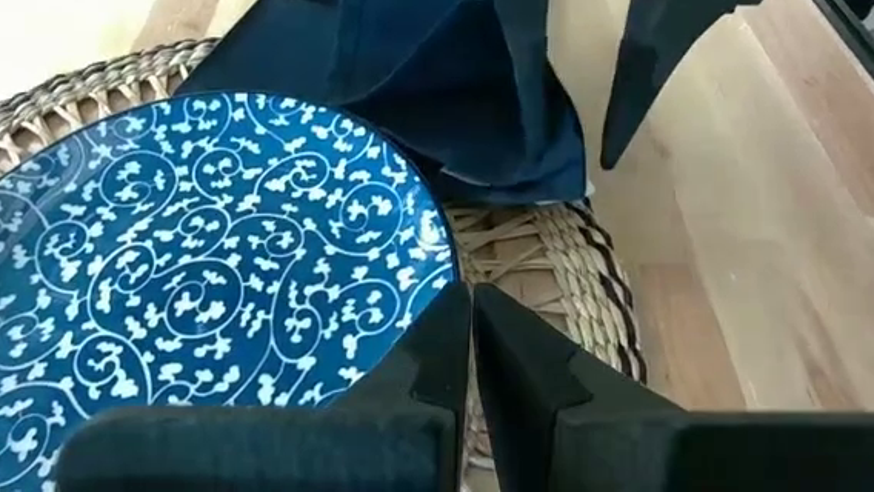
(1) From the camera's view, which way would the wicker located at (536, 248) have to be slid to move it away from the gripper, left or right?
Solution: right
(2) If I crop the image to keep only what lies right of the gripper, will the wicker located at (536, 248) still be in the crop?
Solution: yes
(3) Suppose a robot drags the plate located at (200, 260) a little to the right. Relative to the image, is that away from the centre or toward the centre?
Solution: toward the centre
